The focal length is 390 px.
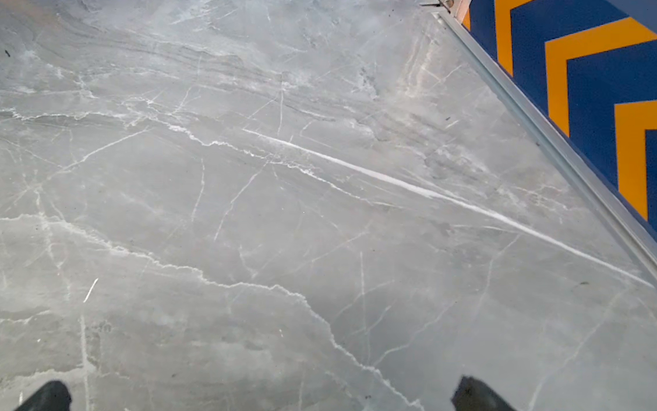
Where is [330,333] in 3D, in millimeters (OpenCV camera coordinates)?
(-1, 53, 184)

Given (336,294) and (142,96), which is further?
(142,96)

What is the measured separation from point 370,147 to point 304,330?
0.123m

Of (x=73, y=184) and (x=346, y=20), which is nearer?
(x=73, y=184)

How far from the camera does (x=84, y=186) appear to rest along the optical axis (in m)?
0.204

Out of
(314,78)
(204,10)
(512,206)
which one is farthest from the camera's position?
(204,10)

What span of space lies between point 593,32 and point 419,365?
0.298 metres

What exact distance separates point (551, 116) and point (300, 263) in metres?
0.299

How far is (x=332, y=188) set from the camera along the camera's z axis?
0.235 metres

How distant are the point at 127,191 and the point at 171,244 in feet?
0.145

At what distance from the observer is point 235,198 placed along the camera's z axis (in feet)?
0.715

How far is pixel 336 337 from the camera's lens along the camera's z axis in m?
0.184

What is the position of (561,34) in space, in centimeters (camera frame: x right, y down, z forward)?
(19.4, -13.9, 36.5)

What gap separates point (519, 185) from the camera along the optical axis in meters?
0.261

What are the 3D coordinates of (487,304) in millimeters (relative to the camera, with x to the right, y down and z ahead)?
(73, 43, 208)

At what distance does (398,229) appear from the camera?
0.738 feet

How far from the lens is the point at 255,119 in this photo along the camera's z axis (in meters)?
0.258

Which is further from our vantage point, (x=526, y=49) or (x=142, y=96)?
(x=526, y=49)

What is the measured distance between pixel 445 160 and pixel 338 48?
0.129 meters

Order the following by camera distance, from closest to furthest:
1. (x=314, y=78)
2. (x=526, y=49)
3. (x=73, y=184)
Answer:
1. (x=73, y=184)
2. (x=314, y=78)
3. (x=526, y=49)

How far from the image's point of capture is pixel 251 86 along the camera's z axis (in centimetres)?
27.8

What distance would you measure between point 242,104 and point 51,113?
128mm

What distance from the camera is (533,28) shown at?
390 millimetres
